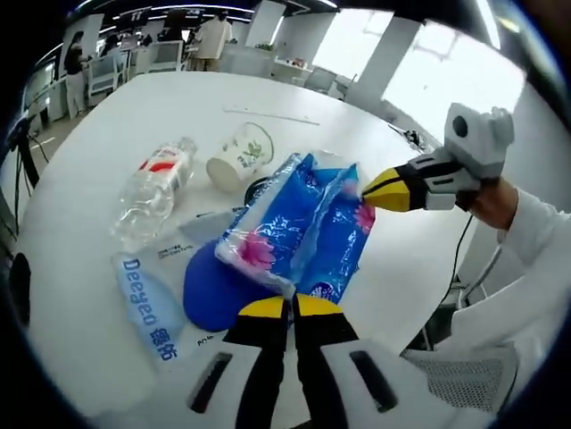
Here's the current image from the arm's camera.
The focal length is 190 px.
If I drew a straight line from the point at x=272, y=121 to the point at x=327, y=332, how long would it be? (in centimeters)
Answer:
47.1
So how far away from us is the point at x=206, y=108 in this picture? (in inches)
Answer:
15.2
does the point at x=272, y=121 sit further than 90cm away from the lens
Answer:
no
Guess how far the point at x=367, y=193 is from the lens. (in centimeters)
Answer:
18.7
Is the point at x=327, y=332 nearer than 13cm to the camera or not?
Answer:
yes
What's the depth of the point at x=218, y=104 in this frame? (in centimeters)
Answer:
42.3
